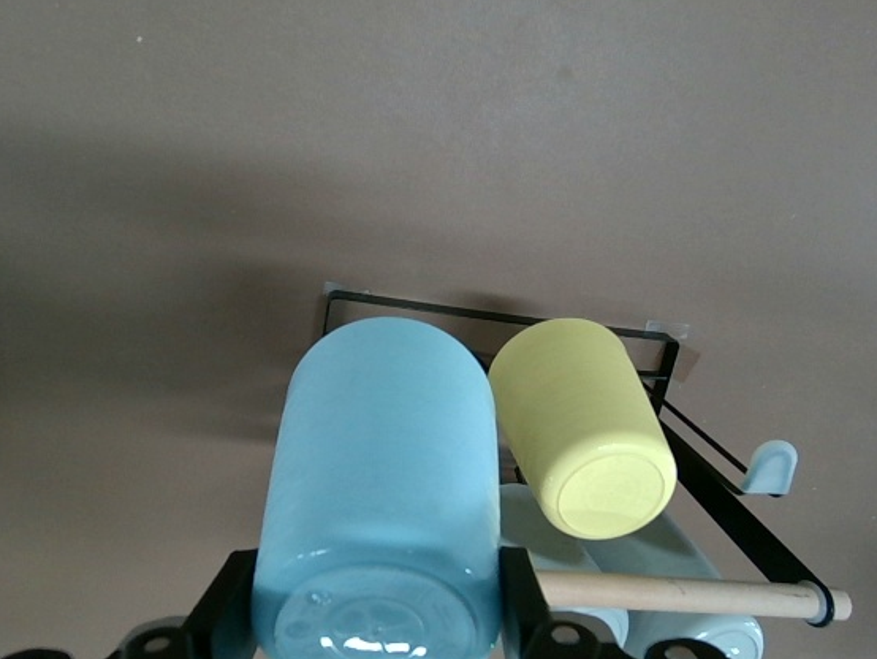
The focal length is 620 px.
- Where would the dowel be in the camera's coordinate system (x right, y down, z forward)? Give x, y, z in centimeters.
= (10.8, 10.1, 24.8)
